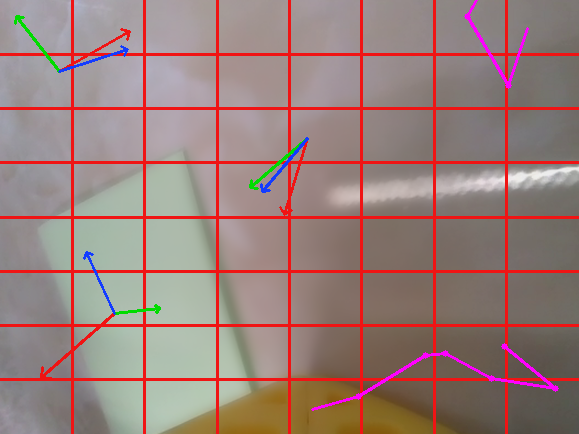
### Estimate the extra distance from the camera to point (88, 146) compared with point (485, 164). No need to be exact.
I'd say 75 millimetres.

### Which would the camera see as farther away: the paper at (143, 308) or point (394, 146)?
I'd go with the paper at (143, 308).

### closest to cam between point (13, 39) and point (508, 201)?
Point (508, 201) is closer to the camera.

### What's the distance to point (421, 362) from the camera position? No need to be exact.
Maybe 73 millimetres.

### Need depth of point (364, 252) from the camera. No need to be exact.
Roughly 76 millimetres from the viewpoint.

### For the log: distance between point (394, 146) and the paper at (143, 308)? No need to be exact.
Looks like 97 millimetres.

